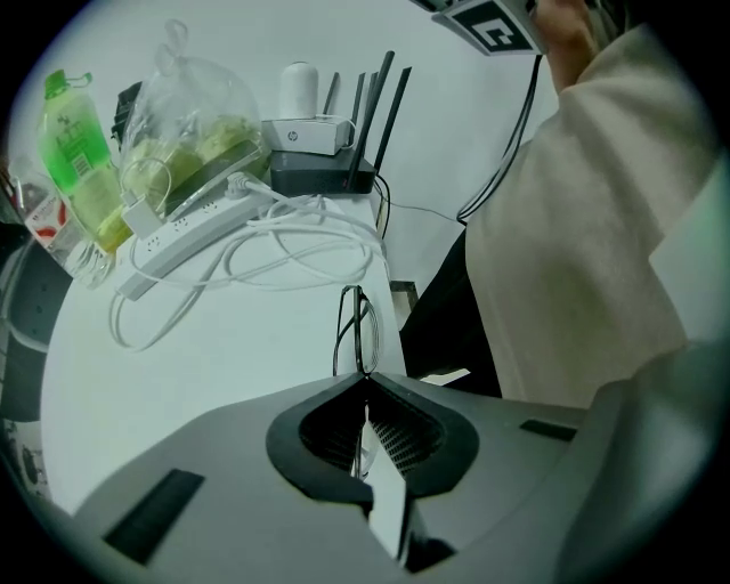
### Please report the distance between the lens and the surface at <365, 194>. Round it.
~12 in.

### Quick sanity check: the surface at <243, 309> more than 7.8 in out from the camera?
Nope.

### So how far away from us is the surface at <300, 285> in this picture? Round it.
~7 in.

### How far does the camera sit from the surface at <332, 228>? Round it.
~9 in.

